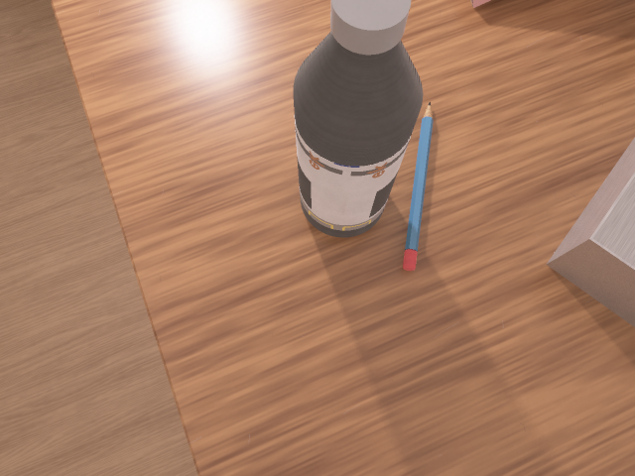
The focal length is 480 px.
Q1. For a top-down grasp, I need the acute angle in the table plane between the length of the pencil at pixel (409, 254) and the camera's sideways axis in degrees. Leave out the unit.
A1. 80

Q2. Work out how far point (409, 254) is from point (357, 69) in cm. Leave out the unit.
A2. 16.4

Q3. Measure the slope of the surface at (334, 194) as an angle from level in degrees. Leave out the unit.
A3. 90

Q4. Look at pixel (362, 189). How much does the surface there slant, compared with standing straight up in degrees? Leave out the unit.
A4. 0

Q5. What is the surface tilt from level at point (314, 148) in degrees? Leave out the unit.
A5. 90

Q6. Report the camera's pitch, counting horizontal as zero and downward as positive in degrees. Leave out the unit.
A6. 71

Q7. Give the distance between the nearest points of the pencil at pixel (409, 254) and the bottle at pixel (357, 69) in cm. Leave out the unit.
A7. 1.8

